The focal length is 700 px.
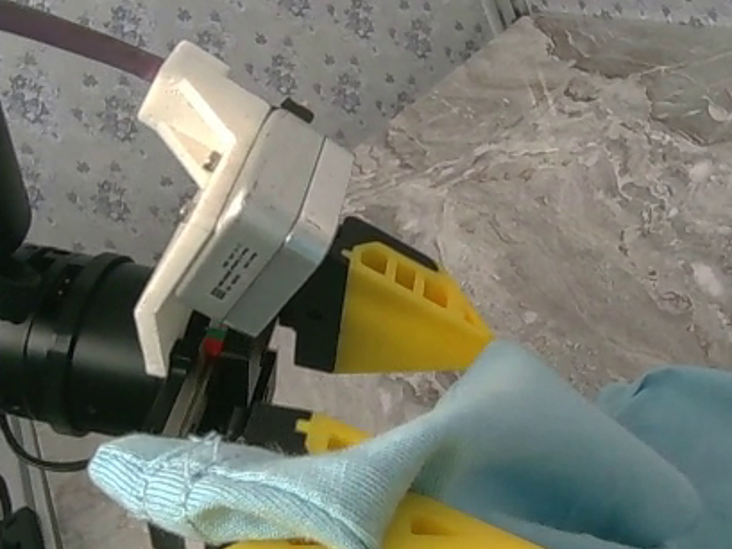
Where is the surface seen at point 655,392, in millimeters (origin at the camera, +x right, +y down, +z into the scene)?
(142, 58, 342)

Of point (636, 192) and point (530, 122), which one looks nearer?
point (636, 192)

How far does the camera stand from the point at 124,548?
49.9 centimetres

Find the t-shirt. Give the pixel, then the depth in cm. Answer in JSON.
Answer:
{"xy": [326, 483], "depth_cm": 7.5}

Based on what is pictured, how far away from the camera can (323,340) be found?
0.255 meters

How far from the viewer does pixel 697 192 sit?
0.496 meters

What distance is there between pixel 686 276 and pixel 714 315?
0.038 meters

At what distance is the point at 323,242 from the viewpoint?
0.160 meters

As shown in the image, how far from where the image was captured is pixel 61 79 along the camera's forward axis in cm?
66.7

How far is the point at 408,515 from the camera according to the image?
84 mm

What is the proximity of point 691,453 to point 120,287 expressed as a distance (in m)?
0.266

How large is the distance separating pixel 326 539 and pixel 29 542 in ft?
1.832

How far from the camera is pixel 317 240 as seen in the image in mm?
159

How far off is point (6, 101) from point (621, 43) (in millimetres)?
597

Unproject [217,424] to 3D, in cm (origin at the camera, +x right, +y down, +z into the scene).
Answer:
(-4.4, 4.5, 20.7)

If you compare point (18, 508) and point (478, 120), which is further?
point (478, 120)

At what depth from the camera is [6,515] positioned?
0.579 meters

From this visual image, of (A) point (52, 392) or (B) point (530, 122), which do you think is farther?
(B) point (530, 122)
